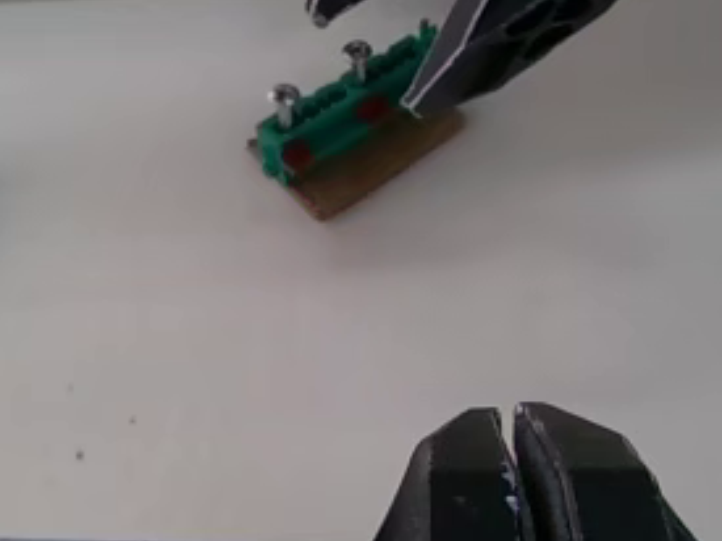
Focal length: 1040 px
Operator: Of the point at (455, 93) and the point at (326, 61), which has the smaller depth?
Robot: Pretty sure it's the point at (455, 93).
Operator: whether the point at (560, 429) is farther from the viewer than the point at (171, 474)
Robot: No
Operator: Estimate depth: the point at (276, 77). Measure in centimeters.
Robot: It's about 25.2cm away.
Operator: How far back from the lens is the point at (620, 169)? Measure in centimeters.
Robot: Depth: 22.6cm.
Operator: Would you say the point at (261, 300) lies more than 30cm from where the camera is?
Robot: No
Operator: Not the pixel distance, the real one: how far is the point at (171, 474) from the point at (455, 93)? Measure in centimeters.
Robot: roughly 8.9cm
